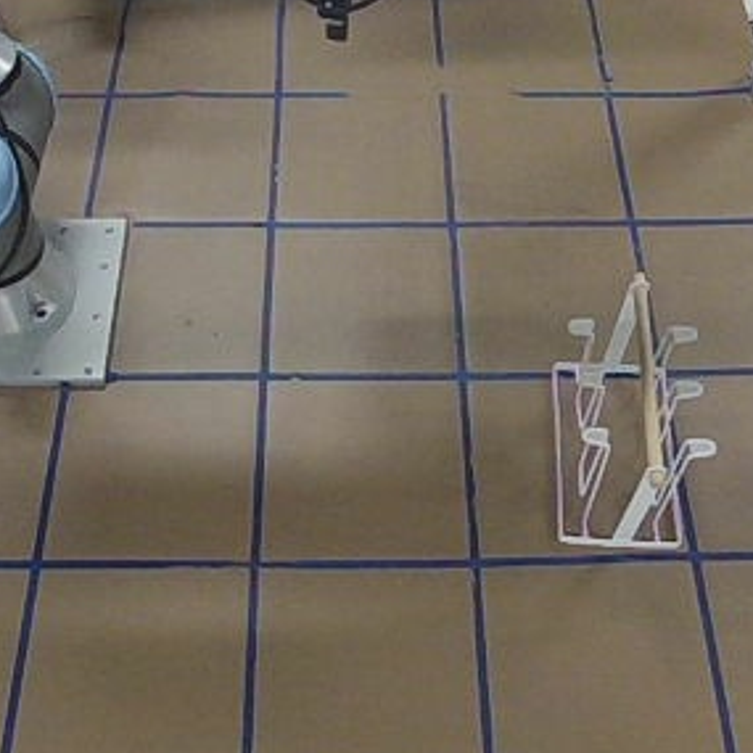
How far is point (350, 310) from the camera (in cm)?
122.8
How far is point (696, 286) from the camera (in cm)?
123.7
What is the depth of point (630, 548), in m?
1.064
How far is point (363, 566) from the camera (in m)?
1.058
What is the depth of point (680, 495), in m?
1.091
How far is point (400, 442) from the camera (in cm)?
113.5
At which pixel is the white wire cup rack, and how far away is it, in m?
(619, 461), 1.118 m
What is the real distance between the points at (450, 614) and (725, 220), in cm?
66.6
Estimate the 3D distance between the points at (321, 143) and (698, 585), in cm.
77.6
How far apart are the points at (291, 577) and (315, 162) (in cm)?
60.9
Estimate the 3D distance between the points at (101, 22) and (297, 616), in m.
0.995
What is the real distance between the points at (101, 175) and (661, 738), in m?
0.997
